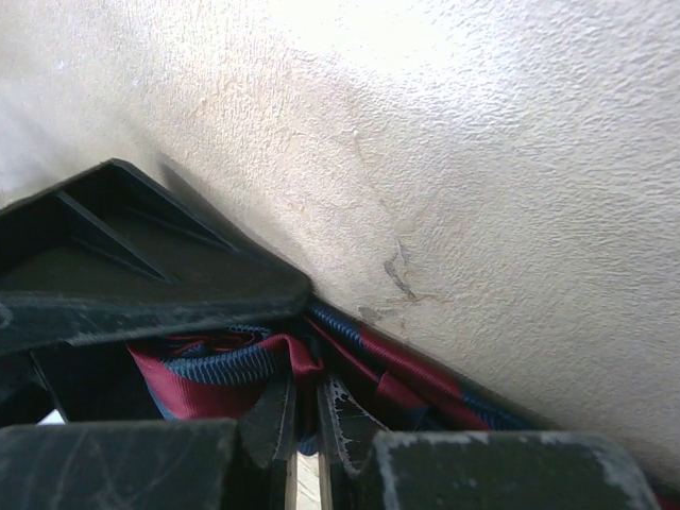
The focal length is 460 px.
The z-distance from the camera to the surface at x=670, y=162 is 0.065 meters.
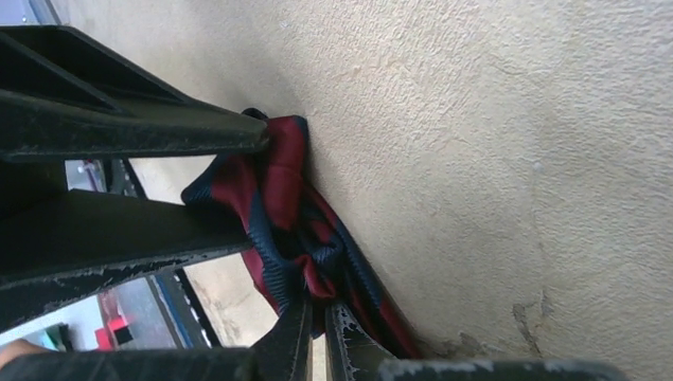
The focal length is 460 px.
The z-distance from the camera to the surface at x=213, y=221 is 0.148 meters.
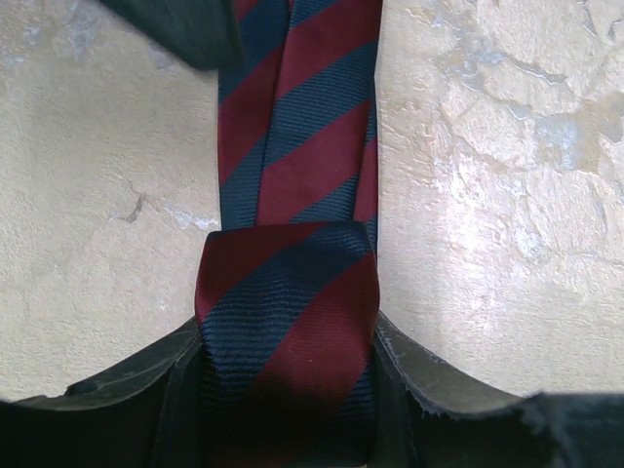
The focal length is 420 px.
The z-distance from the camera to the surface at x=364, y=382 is 0.095 meters.
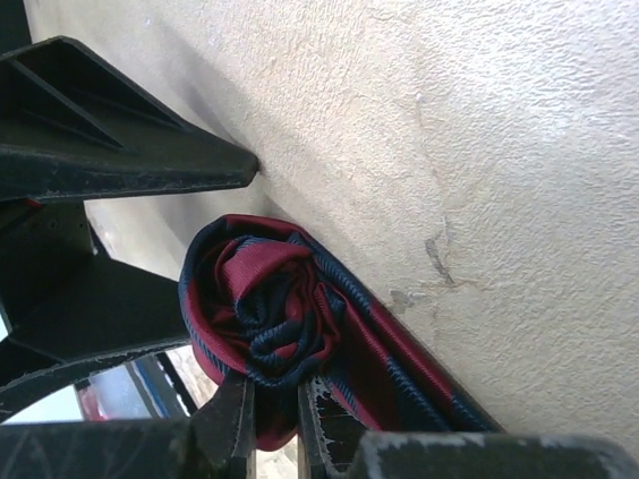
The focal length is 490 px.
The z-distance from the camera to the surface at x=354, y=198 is 0.128 meters.
